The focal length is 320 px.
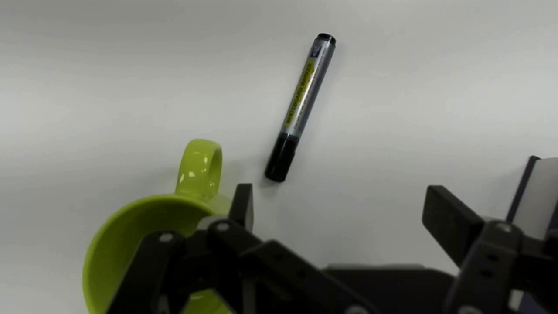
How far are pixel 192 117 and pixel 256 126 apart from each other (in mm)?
53

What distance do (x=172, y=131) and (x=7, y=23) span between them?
15.8 centimetres

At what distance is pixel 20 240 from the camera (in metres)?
0.253

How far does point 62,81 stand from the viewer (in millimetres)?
260

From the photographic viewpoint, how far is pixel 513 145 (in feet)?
0.916

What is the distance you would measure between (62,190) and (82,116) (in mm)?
62

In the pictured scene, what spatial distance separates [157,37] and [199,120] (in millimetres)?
77

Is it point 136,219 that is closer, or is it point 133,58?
point 136,219

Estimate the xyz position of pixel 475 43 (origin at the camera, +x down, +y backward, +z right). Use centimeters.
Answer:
(-10.1, -28.1, 17.1)

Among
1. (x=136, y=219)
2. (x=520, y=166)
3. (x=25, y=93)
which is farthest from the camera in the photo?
(x=520, y=166)

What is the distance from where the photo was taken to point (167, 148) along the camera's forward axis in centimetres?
26.3

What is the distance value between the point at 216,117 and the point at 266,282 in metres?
0.200

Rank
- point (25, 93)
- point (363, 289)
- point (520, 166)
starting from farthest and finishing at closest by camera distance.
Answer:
point (520, 166) > point (25, 93) > point (363, 289)

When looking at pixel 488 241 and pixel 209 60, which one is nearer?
pixel 488 241

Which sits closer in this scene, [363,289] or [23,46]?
[363,289]

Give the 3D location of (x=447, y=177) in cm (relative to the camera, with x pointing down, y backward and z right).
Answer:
(1.6, -27.6, 14.3)

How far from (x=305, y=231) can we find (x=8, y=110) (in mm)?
259

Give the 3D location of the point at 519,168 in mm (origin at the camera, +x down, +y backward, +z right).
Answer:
(9, -279, 208)

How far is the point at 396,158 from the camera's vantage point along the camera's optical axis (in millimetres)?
274

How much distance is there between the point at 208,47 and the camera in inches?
10.58

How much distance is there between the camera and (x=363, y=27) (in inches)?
10.91

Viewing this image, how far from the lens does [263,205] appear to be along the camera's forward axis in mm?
266

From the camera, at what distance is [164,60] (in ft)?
0.873
